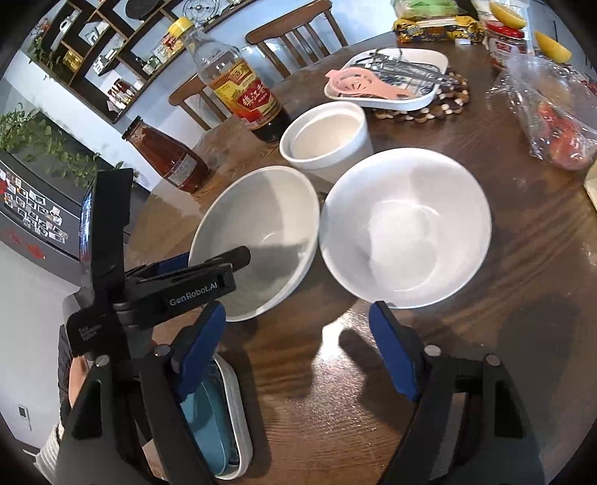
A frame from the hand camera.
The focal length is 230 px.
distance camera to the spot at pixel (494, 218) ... 13.7 centimetres
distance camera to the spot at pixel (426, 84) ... 18.4 centimetres
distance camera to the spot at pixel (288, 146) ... 20.8 centimetres
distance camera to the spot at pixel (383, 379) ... 13.7 centimetres
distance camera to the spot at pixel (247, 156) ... 35.2 centimetres
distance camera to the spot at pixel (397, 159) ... 15.2 centimetres
